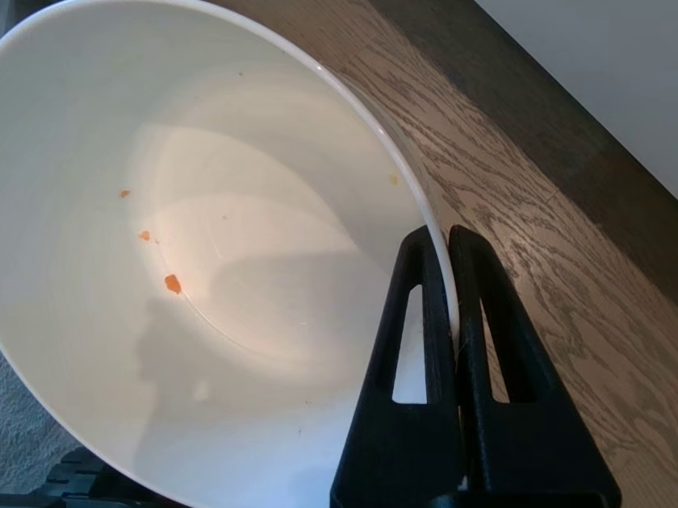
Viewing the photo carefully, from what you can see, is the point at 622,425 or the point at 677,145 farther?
the point at 622,425

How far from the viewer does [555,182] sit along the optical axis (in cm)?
63.5

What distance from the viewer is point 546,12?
46.6 cm

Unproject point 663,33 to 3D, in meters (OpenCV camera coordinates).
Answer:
(0.246, -0.168, 0.365)

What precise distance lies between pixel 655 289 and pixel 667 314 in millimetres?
34

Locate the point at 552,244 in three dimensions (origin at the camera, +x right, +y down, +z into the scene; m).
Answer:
(0.270, -0.012, 0.629)

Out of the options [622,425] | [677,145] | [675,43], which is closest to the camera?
[675,43]

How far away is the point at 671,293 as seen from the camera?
1.992ft

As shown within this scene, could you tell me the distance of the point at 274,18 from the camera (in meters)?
0.70

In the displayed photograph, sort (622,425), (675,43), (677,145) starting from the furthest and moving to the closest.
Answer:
(622,425)
(677,145)
(675,43)

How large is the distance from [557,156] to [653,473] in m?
0.41

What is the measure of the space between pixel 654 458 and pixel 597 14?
0.52m

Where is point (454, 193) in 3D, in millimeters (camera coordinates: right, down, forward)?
(147, -78, 650)

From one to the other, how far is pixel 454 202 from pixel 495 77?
6.93 inches

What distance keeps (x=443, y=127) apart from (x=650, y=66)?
0.29 metres

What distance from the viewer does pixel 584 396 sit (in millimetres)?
609

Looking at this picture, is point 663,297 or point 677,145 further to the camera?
point 663,297

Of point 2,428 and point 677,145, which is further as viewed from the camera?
point 2,428

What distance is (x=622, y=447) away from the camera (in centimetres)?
59.9

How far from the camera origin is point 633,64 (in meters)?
0.42

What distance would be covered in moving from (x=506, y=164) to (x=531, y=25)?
0.605ft

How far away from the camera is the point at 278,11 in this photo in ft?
2.31

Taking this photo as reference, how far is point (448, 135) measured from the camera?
0.66m
